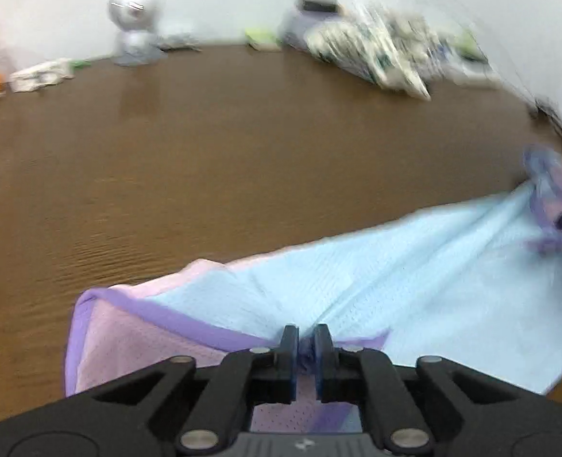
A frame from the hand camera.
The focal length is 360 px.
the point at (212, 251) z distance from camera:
9 in
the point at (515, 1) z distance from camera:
26 in
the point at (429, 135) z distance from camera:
15 in
